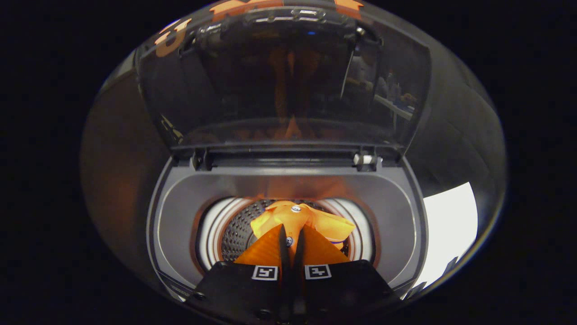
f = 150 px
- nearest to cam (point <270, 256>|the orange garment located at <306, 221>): Point <270, 256>.
